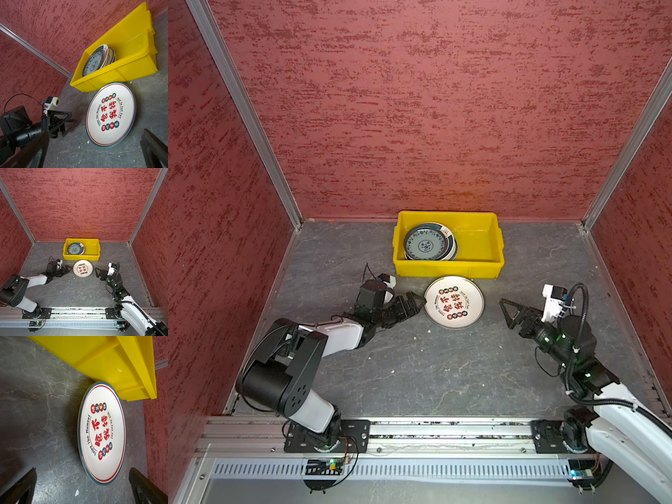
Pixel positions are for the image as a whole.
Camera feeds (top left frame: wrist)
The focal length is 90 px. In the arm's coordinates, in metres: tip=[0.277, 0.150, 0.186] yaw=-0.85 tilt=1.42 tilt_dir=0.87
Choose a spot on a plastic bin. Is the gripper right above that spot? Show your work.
Plastic bin: pixel (121, 69)
Spot straight below the gripper: (160, 166)
Offset right in the image ≈ 0.022 m (measured in the arm's xy plane; from this camera angle, the point appears left of the landing spot)
Offset up in the image ≈ 0.203 m
Image right, in the arm's axes = (cos(yaw), sin(yaw)) = (cos(-0.85), sin(-0.85)) = (0.660, -0.751)
Image up, in the arm's axes = (-sin(yaw), cos(yaw)) = (0.751, 0.660)
Move = offset right × image right + offset up × image up = 0.022 × (0.660, -0.751) + 0.203 × (0.751, 0.660) = (0.167, 0.117) m
New position = tip + move = (0.277, 0.150) + (0.167, 0.117) = (0.444, 0.267) m
Distance to move = √(0.167² + 0.117²) = 0.204 m
Lined up (within 0.02 m)? 0.204 ≥ 0.02, so no
